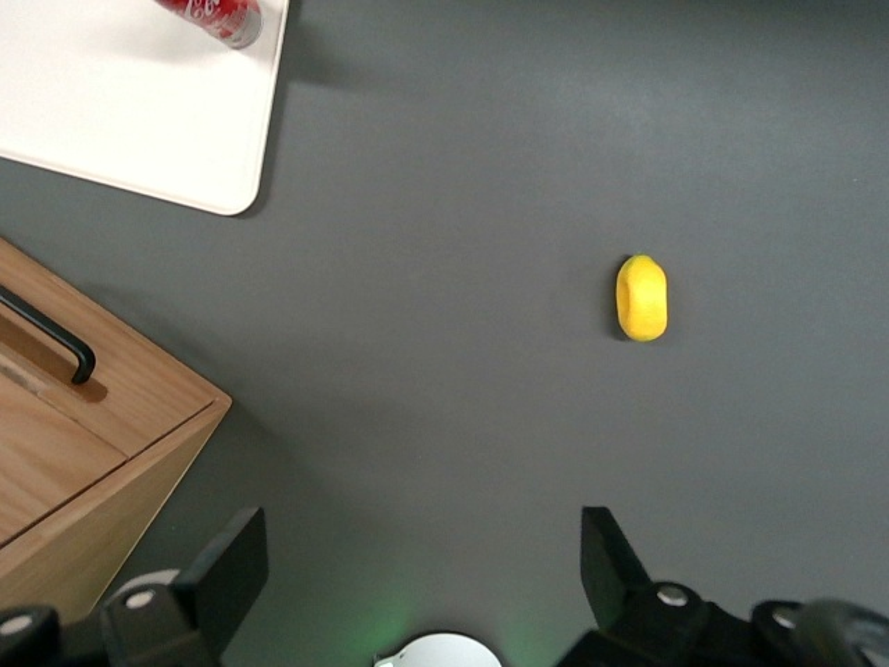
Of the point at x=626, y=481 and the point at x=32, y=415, the point at x=626, y=481 is lower.
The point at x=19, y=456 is 9 inches above the table.
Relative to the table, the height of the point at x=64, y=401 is 6 inches.
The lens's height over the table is 22 inches.
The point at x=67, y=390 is 6 inches above the table.
